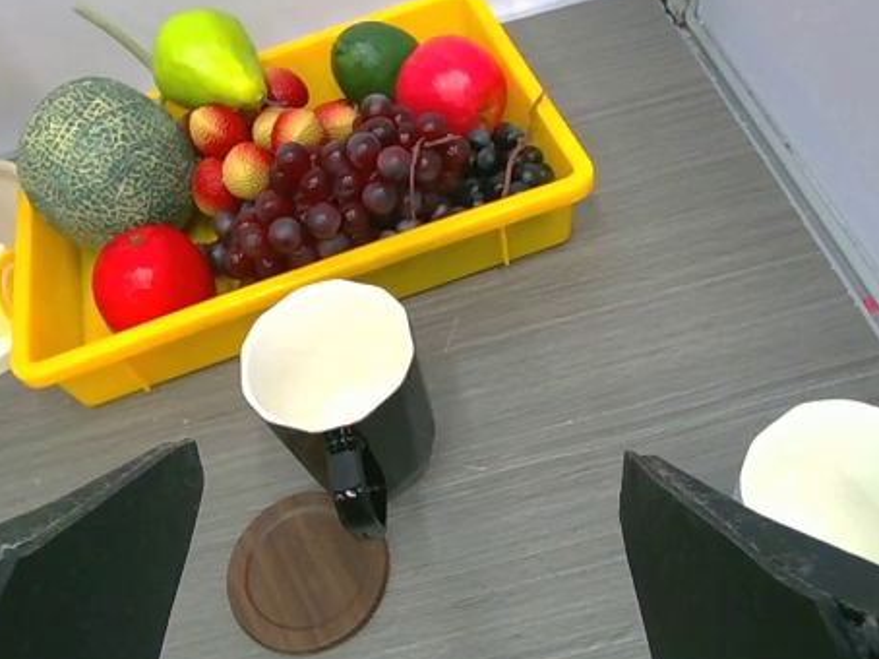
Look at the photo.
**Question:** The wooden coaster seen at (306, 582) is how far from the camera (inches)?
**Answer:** 15.9 in

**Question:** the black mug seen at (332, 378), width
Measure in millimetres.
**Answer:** 72 mm

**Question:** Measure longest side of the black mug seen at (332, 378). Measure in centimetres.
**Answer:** 11.3 cm

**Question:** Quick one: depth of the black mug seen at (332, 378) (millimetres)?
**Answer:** 363 mm

